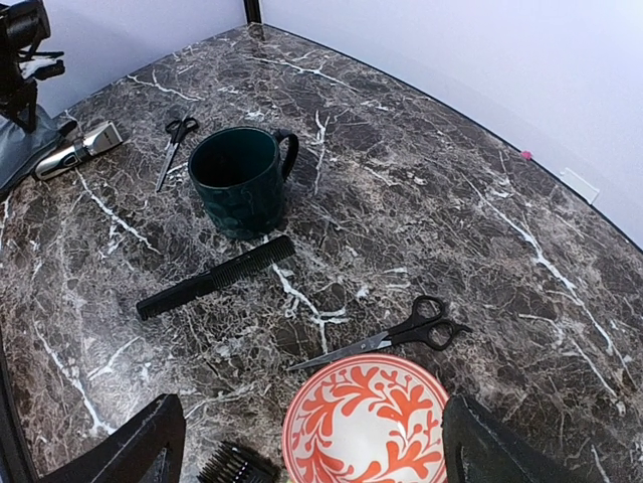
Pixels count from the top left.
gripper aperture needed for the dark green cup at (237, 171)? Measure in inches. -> My estimate is 3.4 inches.
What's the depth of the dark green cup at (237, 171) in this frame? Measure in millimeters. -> 370 millimeters, roughly.
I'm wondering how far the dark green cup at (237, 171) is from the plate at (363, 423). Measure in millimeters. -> They're about 281 millimeters apart.
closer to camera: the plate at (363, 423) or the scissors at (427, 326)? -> Looks like the plate.
